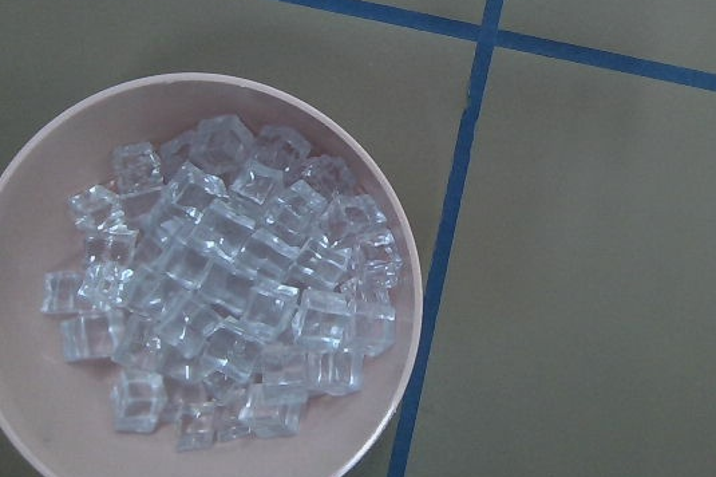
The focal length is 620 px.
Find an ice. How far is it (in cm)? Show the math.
Position in the image: (138, 397)
Endpoints: (138, 370), (138, 432)
Size in pixels = 432 - 370 = 62 px
Physical size ~ 3.1 cm
Depth = focal length * physical size / size in pixels = 620 * 3.1 / 62 = 31.0 cm
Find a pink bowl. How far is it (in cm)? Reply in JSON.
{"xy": [55, 403], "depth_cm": 30.0}
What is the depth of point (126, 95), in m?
0.277
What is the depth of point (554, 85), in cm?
37.0
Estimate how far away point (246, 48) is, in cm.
36.7
